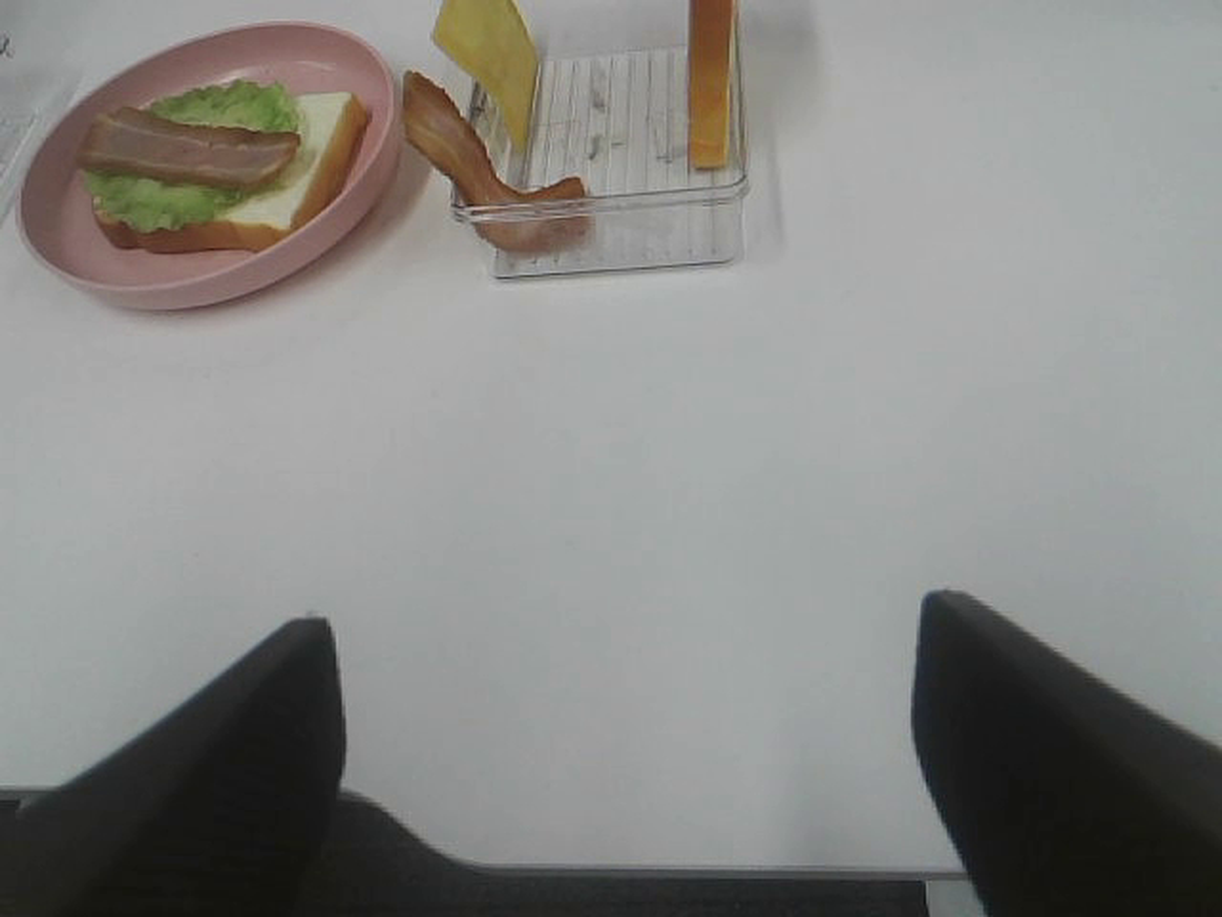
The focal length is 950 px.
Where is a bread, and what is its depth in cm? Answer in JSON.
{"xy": [333, 123], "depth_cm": 51.0}
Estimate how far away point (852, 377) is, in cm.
40.1
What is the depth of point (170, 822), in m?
0.08
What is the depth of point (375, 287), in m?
0.47
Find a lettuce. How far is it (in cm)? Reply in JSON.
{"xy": [149, 205], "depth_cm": 48.4}
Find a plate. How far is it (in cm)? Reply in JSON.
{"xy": [312, 58], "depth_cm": 56.2}
